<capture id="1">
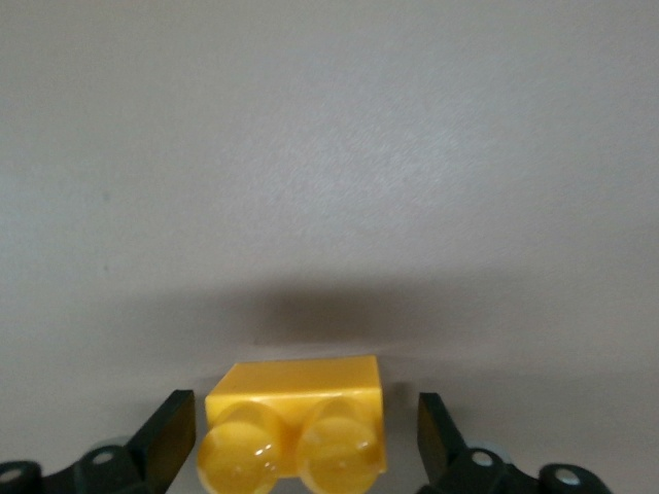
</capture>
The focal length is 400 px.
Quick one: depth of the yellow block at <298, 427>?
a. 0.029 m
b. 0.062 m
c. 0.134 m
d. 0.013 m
c. 0.134 m

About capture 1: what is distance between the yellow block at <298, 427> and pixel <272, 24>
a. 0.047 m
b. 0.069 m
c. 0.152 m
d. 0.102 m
c. 0.152 m

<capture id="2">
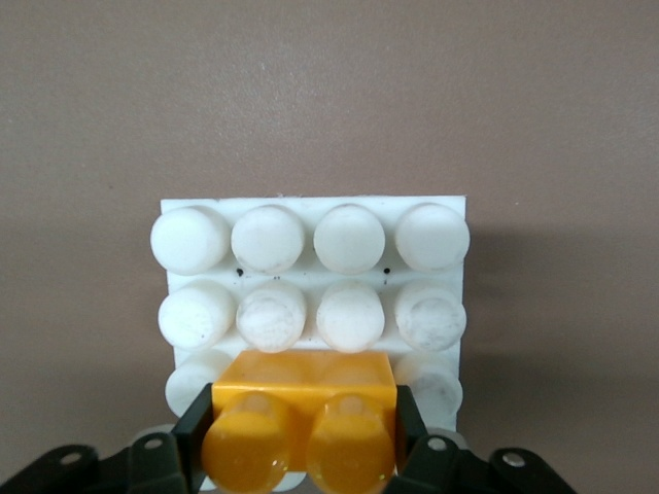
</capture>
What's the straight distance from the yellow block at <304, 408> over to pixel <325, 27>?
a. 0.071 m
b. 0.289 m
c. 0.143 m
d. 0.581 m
c. 0.143 m

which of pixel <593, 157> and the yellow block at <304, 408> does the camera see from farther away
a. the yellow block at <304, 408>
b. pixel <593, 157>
b. pixel <593, 157>

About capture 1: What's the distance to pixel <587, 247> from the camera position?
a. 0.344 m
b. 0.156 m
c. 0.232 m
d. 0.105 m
b. 0.156 m

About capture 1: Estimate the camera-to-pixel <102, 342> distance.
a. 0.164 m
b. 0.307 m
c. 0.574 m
a. 0.164 m

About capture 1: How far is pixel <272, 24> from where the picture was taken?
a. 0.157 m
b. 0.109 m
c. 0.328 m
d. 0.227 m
a. 0.157 m

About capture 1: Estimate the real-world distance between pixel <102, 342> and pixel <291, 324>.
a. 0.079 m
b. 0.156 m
a. 0.079 m

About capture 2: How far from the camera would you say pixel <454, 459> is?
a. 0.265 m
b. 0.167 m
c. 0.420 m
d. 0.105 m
d. 0.105 m

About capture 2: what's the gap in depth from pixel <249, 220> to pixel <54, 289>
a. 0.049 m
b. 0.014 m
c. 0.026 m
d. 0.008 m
c. 0.026 m

